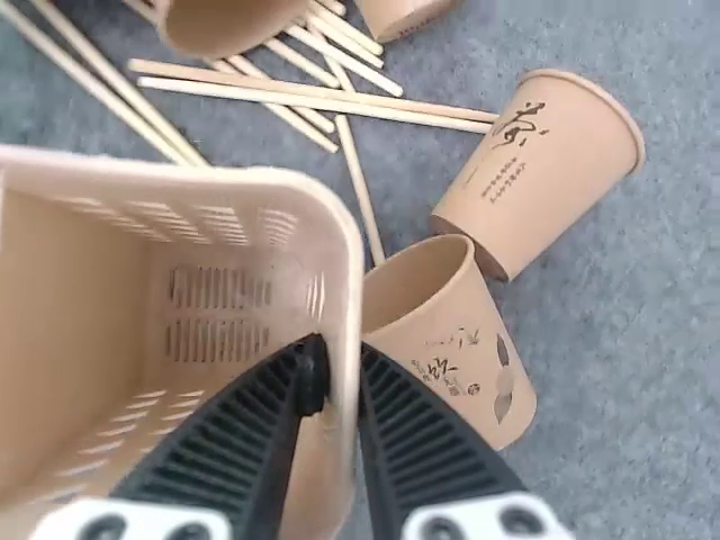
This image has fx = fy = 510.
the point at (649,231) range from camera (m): 0.316
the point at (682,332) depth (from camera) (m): 0.320
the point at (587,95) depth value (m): 0.231
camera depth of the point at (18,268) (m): 0.138
